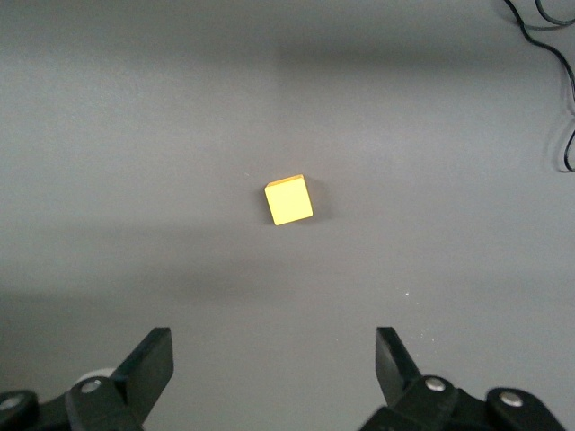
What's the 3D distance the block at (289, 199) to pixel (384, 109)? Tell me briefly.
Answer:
17.4 cm
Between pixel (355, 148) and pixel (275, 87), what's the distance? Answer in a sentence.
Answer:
I'd say 13.2 cm.
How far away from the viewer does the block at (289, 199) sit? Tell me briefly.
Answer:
Estimated at 43.5 cm.
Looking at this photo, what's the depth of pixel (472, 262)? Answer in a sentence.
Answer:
That's 49.6 cm.
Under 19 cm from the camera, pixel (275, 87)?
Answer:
No.
